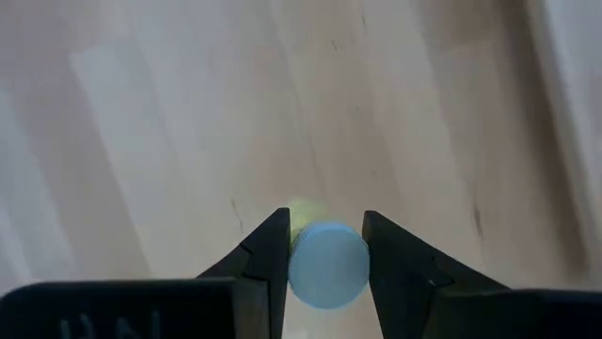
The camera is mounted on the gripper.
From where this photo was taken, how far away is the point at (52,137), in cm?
about 21.2 centimeters
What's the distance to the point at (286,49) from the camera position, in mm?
about 210 millimeters
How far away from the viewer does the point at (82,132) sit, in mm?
about 212 millimeters
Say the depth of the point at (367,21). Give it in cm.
about 20.9 centimeters
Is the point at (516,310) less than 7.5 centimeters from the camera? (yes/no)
yes
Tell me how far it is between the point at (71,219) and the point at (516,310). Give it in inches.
about 10.4 inches
